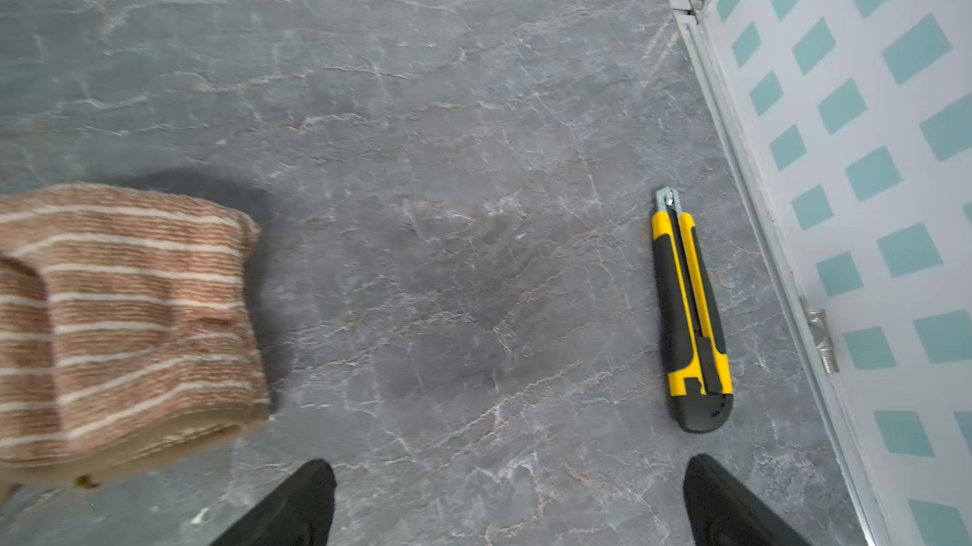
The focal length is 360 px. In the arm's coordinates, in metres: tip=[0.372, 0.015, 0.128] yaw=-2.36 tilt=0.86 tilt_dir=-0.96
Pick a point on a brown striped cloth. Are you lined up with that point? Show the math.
Brown striped cloth: pixel (134, 379)
Where the gripper would land if lowered vertically: (469, 465)
Gap right in the picture ≈ -0.149 m
Gap up in the picture ≈ 0.033 m
Picture right, in the arm's axes = (cos(yaw), sin(yaw)) = (cos(-2.36), sin(-2.36)) = (-0.710, -0.704)
Picture up, in the arm's axes = (-sin(yaw), cos(yaw)) = (0.704, -0.710)
Move = gap right * picture right + gap up * picture up = -0.149 * (-0.710, -0.704) + 0.033 * (0.704, -0.710) = (0.129, 0.081) m
Target = tip + move = (0.372, 0.015) + (0.129, 0.081) = (0.501, 0.096) m
Length of the move = sqrt(0.129^2 + 0.081^2) = 0.152 m
Lined up (within 0.02 m)? 0.152 >= 0.02, so no
